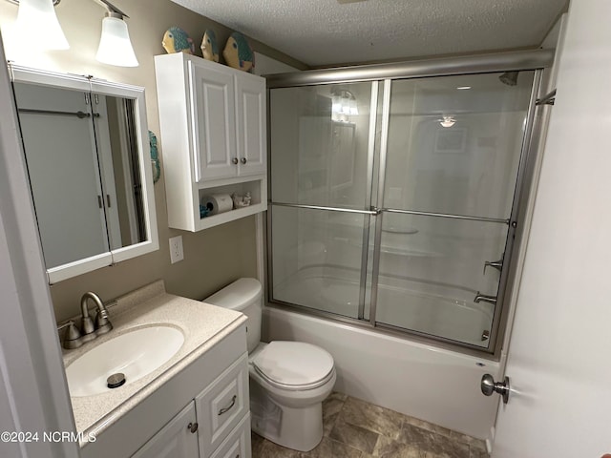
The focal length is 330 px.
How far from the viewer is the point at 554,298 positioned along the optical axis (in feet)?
2.06

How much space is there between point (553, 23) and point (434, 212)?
4.09 ft

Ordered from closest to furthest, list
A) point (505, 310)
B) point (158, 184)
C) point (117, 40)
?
point (117, 40) < point (158, 184) < point (505, 310)

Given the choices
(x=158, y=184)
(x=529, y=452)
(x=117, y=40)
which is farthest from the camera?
(x=158, y=184)

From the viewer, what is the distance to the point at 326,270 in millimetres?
2838

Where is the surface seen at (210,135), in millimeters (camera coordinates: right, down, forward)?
(-432, -424, 1511)

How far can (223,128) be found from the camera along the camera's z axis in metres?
1.58

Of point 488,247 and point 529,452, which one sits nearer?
point 529,452

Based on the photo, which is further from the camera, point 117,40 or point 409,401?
point 409,401

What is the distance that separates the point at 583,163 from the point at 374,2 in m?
1.24

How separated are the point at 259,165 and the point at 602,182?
5.16 ft

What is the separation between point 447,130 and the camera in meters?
2.26

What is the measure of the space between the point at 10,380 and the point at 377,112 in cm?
198

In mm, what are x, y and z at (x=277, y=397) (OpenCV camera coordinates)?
(-146, 871, 1717)

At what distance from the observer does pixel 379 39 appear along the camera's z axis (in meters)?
1.94

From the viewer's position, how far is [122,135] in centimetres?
131

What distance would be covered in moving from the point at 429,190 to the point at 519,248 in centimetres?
84

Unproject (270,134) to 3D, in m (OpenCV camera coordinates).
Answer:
(-0.24, -0.65, 2.27)

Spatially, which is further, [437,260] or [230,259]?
[437,260]

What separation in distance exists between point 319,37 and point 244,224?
3.98ft

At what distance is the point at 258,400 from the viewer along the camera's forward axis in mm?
1917

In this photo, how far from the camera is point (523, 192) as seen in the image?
168 cm

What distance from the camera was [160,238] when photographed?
1579mm
